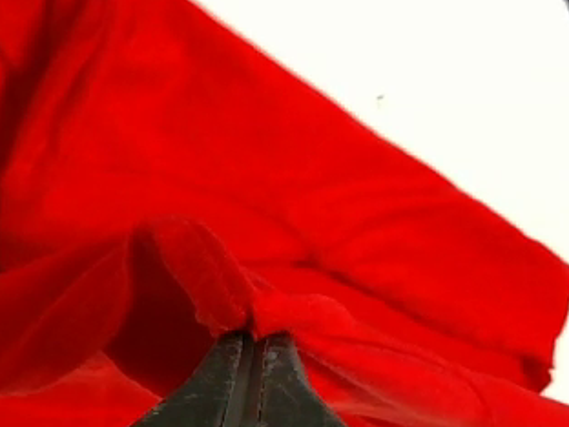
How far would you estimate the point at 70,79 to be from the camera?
0.845 feet

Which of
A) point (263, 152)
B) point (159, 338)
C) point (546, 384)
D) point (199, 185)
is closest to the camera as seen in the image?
point (159, 338)

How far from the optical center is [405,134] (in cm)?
43.4

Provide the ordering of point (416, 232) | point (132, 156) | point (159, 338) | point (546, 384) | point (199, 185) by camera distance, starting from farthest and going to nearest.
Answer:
point (546, 384) > point (416, 232) > point (199, 185) > point (132, 156) > point (159, 338)

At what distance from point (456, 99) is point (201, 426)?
40.7 cm

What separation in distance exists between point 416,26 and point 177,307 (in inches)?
12.10

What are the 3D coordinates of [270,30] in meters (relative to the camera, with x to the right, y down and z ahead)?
(-0.006, -0.085, 0.341)

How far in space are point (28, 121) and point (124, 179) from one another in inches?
1.89

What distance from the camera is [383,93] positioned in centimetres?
41.2

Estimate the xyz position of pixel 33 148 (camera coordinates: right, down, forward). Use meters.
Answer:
(-0.089, -0.023, 0.255)

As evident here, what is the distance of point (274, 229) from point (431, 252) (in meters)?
0.15

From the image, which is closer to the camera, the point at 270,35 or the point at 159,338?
the point at 159,338

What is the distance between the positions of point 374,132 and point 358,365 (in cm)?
25.0

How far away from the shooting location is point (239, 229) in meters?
0.33

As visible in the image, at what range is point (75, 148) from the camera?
0.881 ft

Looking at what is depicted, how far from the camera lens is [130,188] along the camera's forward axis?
29.0 cm

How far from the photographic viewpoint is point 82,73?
261 mm

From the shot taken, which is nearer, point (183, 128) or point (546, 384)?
point (183, 128)

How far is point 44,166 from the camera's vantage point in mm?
260

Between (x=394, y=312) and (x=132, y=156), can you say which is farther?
(x=394, y=312)

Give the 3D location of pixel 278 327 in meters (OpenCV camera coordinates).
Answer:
(-0.001, 0.023, 0.140)

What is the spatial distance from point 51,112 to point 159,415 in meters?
0.19

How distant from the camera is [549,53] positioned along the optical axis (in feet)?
1.78
